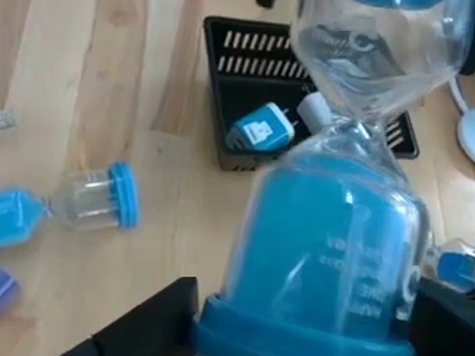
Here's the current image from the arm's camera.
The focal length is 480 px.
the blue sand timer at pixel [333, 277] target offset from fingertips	Right: 0.001m, up: 0.020m and back: 0.026m.
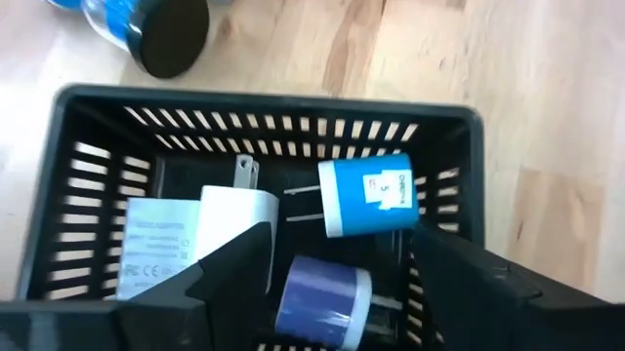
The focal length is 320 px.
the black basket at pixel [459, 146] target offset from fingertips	Right: 0.043m, up: 0.027m and forward: 0.016m.
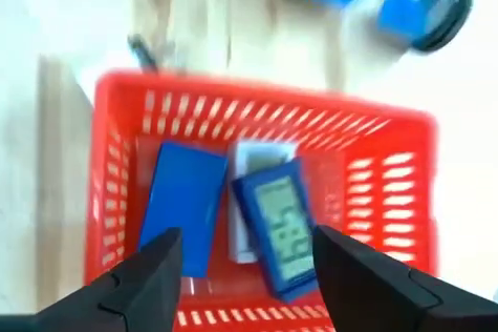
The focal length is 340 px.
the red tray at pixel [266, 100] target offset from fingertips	Right: 0.008m, up: 0.039m and forward: 0.050m.
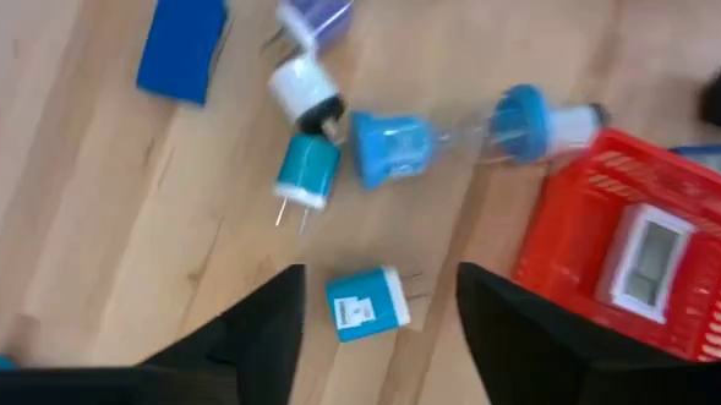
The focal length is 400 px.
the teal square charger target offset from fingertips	Left: 0.003m, down: 0.057m and forward: 0.079m.
